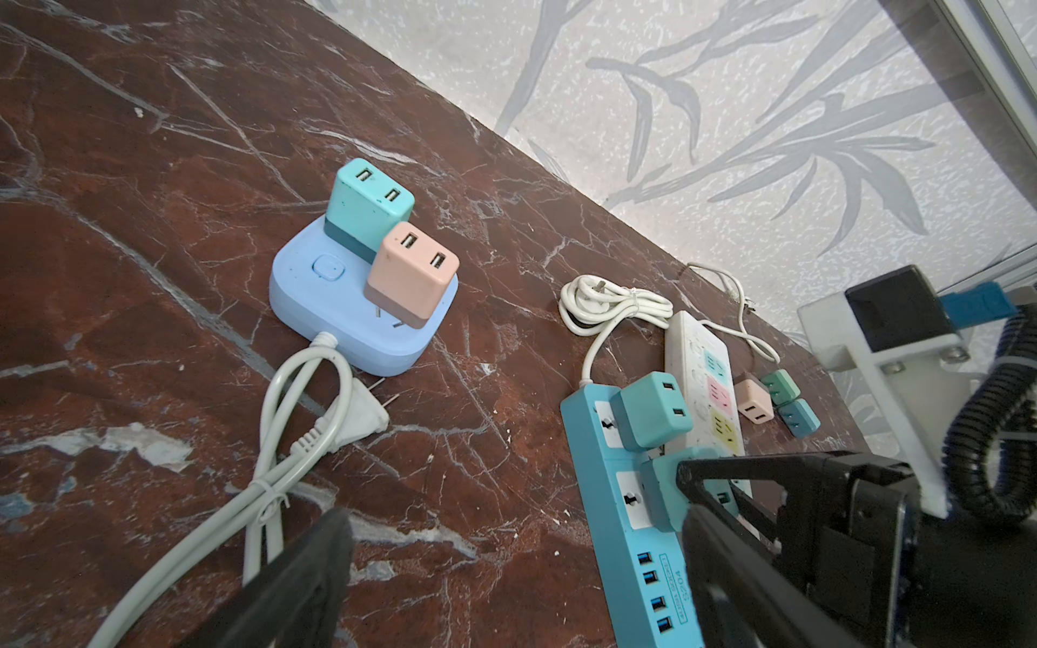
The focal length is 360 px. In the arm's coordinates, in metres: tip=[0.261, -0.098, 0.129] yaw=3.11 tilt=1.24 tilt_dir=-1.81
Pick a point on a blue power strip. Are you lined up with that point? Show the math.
Blue power strip: at (639, 554)
Going straight down, the gripper lands at: (374, 593)
Offset right in the picture ≈ 0.151 m
Offset up in the picture ≈ 0.024 m
Picture right, in the arm's axes = (cos(yaw), sin(yaw)) = (cos(3.11), sin(3.11)) = (-1.000, 0.032)
Picture up, in the arm's axes = (-sin(yaw), cos(yaw)) = (-0.032, -1.000)
Move = offset right · picture right + offset up · picture up = 0.151 · (-1.000, 0.032) + 0.024 · (-0.032, -1.000) = (-0.152, -0.019) m
Goal = tip + move = (0.261, -0.098) + (-0.152, -0.019) = (0.109, -0.117) m
Distance to move = √((-0.152)² + (-0.019)²) = 0.153 m
Lined up (within 0.02 m)? 0.153 ≥ 0.02, so no
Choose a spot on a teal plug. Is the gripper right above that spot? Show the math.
Teal plug: at (369, 203)
Going straight down, the gripper lands at: (374, 593)
Offset right in the picture ≈ -0.063 m
Offset up in the picture ≈ 0.160 m
Picture right, in the arm's axes = (cos(yaw), sin(yaw)) = (cos(3.11), sin(3.11)) = (-1.000, 0.032)
Picture up, in the arm's axes = (-sin(yaw), cos(yaw)) = (-0.032, -1.000)
Move = offset right · picture right + offset up · picture up = -0.063 · (-1.000, 0.032) + 0.160 · (-0.032, -1.000) = (0.058, -0.162) m
Goal = tip + move = (0.261, -0.098) + (0.058, -0.162) = (0.319, -0.260) m
Distance to move = √(0.058² + (-0.162)²) = 0.172 m
Lined up (within 0.02 m)? 0.172 ≥ 0.02, so no
